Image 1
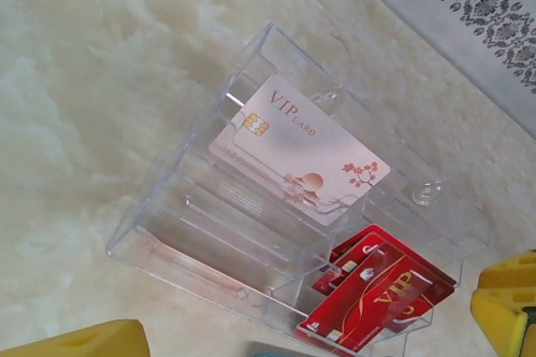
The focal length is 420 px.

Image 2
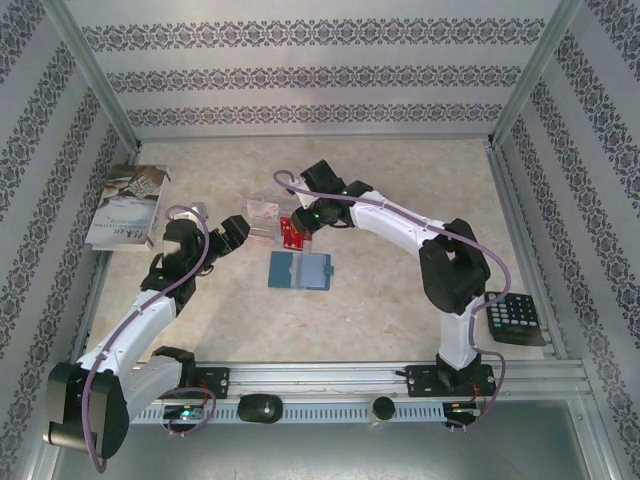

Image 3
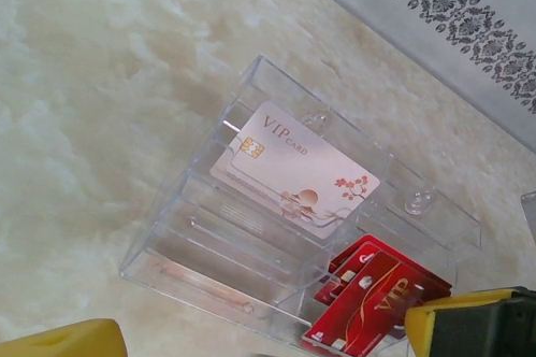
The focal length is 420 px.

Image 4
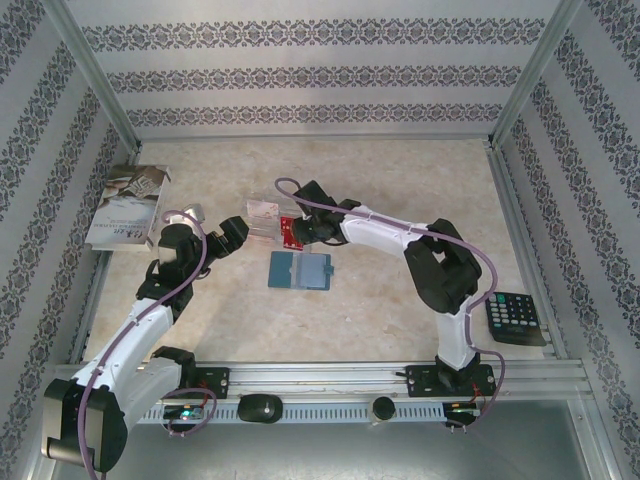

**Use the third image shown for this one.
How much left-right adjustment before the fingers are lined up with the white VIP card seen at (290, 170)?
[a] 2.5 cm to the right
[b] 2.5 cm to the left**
[b] 2.5 cm to the left

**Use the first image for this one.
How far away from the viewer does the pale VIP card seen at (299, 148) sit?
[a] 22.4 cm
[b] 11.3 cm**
[a] 22.4 cm

